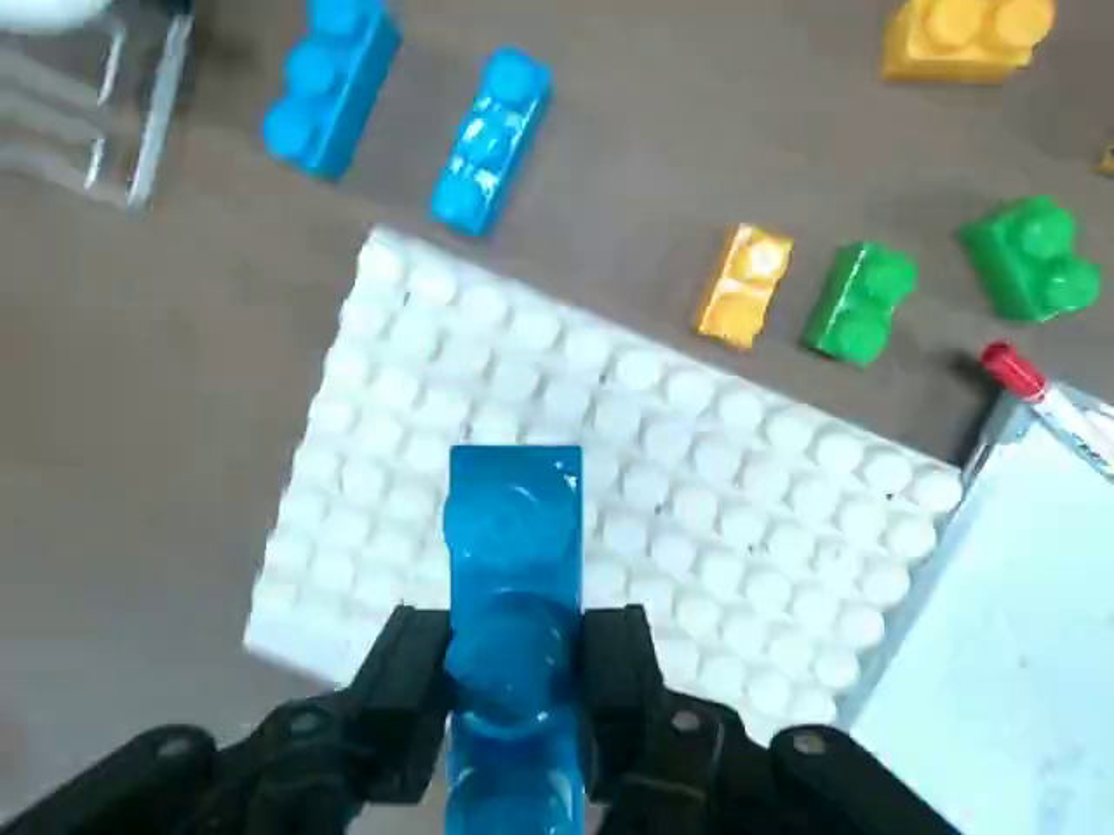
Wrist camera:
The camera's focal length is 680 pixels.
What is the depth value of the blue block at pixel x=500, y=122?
0.350 metres

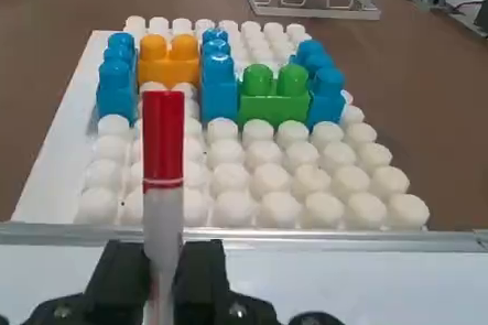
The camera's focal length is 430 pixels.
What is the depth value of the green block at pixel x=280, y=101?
0.377 metres

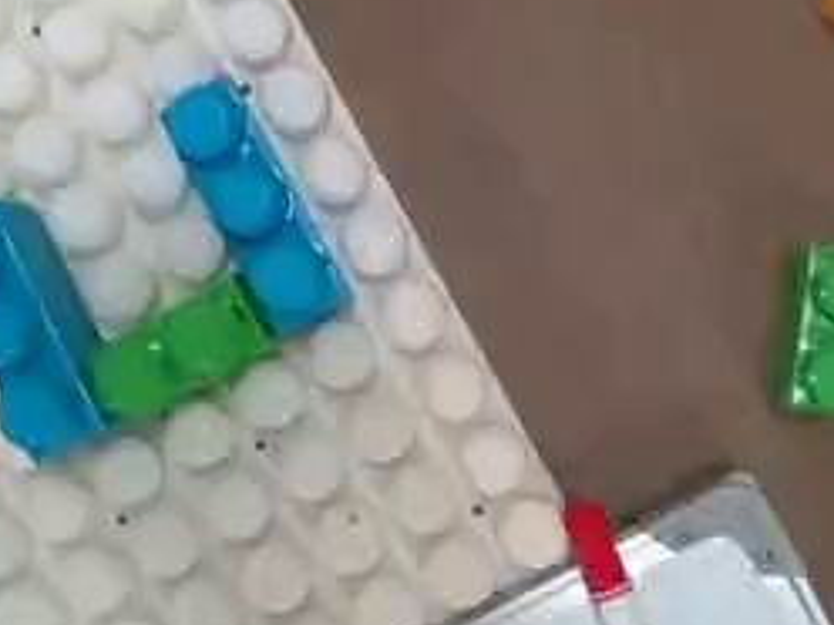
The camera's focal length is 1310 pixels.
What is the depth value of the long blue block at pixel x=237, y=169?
0.460 metres

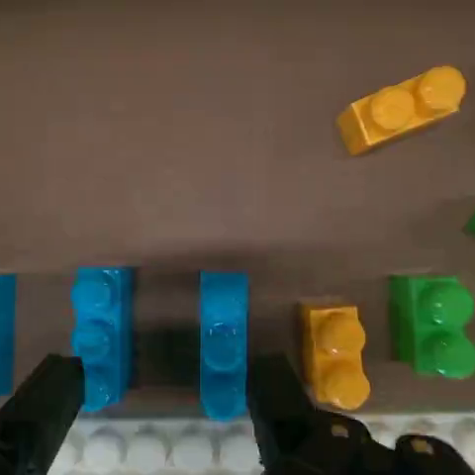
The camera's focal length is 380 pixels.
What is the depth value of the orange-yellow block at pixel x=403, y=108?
0.233 metres

